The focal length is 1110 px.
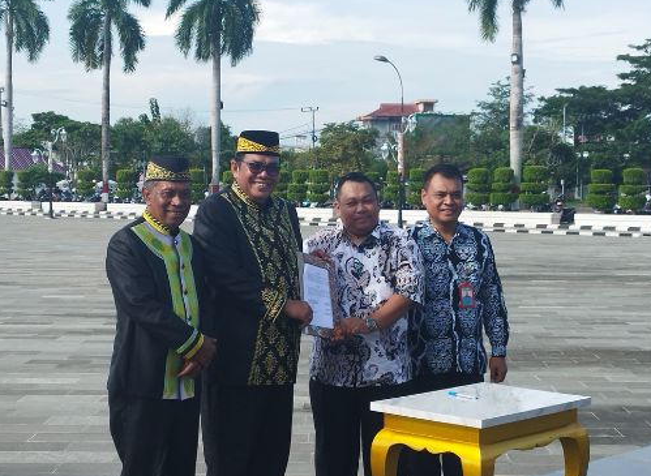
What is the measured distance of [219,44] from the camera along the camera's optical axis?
50.4m

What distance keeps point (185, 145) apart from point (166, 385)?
71013 mm

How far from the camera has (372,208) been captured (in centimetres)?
434

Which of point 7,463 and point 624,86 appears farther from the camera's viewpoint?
point 624,86

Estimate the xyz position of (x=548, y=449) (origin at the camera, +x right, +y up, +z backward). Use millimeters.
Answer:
(1278, -1211, -6363)

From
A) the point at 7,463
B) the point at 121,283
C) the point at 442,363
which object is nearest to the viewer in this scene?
the point at 121,283

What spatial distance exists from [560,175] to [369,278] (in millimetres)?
55446

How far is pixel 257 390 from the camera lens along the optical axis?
4.19 metres

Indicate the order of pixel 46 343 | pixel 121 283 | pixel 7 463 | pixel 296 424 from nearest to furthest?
pixel 121 283, pixel 7 463, pixel 296 424, pixel 46 343

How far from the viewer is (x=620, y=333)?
36.7 ft

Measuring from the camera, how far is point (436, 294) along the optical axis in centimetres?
458

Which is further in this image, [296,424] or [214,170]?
[214,170]

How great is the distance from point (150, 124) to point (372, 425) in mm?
74965

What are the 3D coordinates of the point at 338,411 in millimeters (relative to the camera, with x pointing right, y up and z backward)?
(52, -689, -4425)

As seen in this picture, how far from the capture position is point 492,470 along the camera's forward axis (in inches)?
136

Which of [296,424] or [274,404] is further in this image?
[296,424]

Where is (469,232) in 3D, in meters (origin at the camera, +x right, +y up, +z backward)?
(0.60, 0.02, -4.68)

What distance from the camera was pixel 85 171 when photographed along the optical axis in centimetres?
5888

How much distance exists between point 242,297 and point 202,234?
0.28 m

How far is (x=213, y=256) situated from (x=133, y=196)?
175 ft

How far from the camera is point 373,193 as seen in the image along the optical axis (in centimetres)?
435

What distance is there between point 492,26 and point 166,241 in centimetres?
3901

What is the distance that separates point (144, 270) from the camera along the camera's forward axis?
3.89 meters
